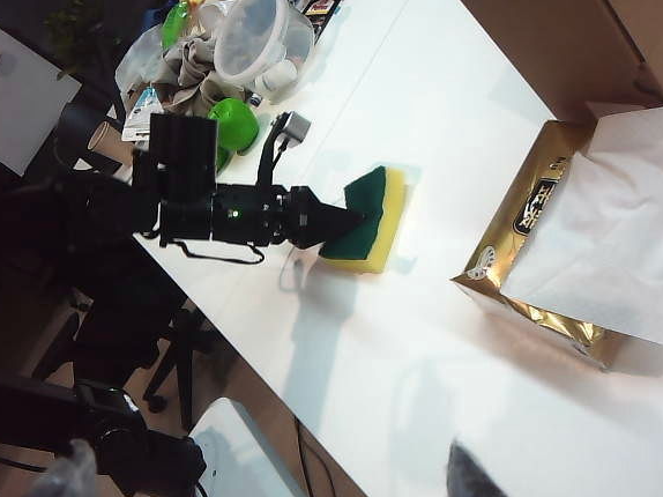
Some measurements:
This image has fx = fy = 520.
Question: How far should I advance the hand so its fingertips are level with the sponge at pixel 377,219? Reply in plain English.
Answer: In the pointing direction, the distance still to close between the jaws and the sponge at pixel 377,219 is 38.7 cm.

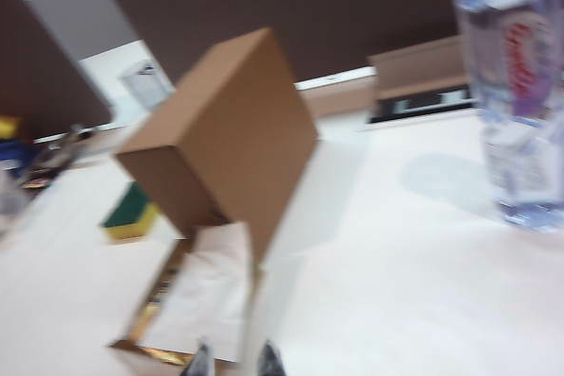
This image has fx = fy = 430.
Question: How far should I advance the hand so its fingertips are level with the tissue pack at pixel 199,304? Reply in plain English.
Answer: In the pointing direction, the distance still to close between the jaws and the tissue pack at pixel 199,304 is 21.0 cm.

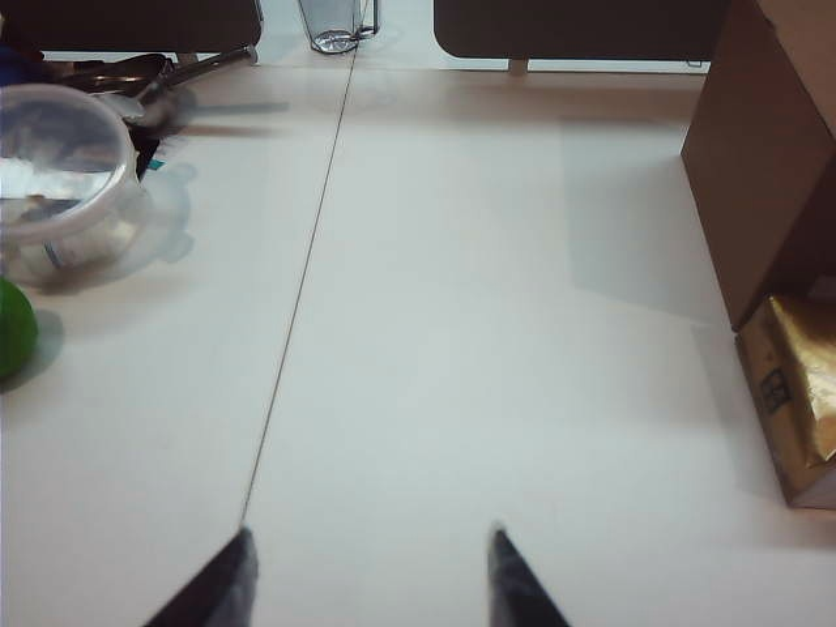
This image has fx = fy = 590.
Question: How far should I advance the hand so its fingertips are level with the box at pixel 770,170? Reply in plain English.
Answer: In the pointing direction, the distance still to close between the jaws and the box at pixel 770,170 is 35.5 cm.

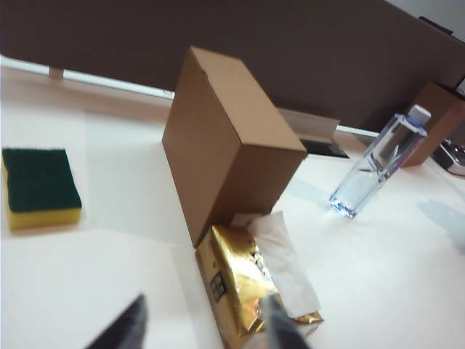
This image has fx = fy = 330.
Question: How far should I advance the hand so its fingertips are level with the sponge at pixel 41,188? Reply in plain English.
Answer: In the pointing direction, the distance still to close between the jaws and the sponge at pixel 41,188 is 25.4 cm.

